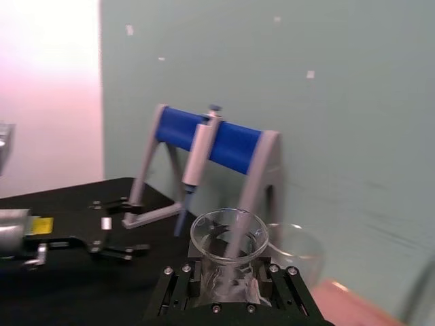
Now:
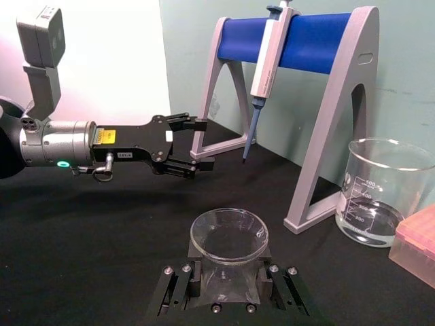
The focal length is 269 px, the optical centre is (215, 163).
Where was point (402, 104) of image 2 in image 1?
[302, 196]
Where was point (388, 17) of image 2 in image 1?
[290, 131]
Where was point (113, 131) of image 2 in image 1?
[49, 219]
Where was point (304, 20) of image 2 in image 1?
[229, 127]
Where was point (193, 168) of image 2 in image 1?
[128, 257]
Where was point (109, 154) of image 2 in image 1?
[42, 244]
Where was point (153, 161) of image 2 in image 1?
[88, 252]
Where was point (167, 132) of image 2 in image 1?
[104, 219]
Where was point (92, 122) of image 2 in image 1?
[27, 212]
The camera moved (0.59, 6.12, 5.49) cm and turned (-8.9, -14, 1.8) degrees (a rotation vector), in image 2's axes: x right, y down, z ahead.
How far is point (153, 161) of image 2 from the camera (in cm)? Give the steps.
Same point in image 1: (88, 252)
Lens distortion: small
Without the rotation = (88, 252) rotated by (8.9, 14, -1.8) degrees = (166, 205)
Shift in y = 205 - 161 = 44 px
Pixels from centre = 205 - 163 = 42 px
Depth = (focal length * move down - pixels from centre * move ahead) / shift = (269 * 6.12 - 42 * 5.49) / 44 = (1646.28 - 230.58) / 44 = 1415.7 / 44 = 32.2 cm
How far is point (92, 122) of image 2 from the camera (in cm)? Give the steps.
Same point in image 1: (27, 212)
Lens distortion: small
Without the rotation = (27, 212) rotated by (8.9, 14, -1.8) degrees = (115, 170)
Shift in y = 170 - 122 = 48 px
Pixels from centre = 170 - 163 = 7 px
Depth = (focal length * move down - pixels from centre * move ahead) / shift = (269 * 6.12 - 7 * 5.49) / 48 = (1646.28 - 38.43) / 48 = 1607.85 / 48 = 33.5 cm
